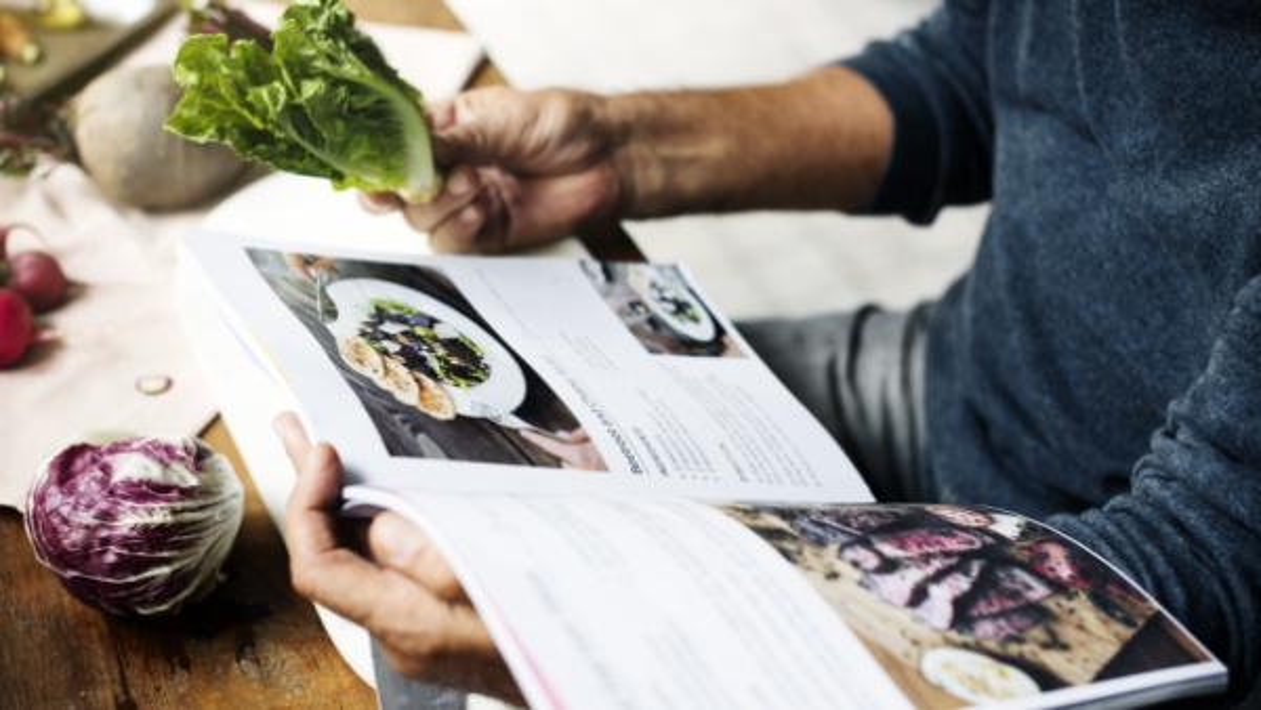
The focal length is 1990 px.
Set the gripper width for the turnip located at column 143, row 143: how wide is it? Use a full sentence.
Answer: The breadth of the turnip located at column 143, row 143 is about 3.0 inches.
Work out how far the book page located at column 526, row 372 is from the turnip located at column 143, row 143. Use a full sentence.
Answer: Measured point to point, the book page located at column 526, row 372 and the turnip located at column 143, row 143 are 9.8 inches apart.
What is the distance between the camera and the turnip located at column 143, row 143? Use a full sentence.
Answer: The estimated depth of the turnip located at column 143, row 143 from the camera is 36.5 inches.
